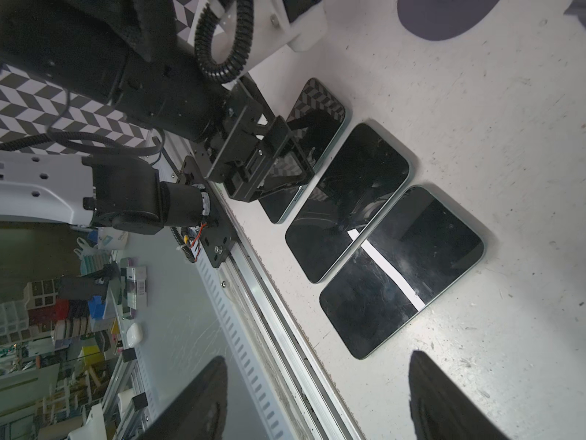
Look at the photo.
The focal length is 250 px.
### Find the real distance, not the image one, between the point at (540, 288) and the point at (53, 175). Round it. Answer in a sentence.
I get 43 cm.

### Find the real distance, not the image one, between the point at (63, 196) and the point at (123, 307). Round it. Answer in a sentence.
I get 53 cm.

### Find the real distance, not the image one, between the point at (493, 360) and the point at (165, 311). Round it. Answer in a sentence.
I get 55 cm.

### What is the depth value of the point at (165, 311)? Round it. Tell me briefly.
About 52 cm from the camera.

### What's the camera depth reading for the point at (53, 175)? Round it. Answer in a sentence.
I'd say 27 cm.

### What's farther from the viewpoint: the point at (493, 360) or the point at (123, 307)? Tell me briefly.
Looks like the point at (123, 307).

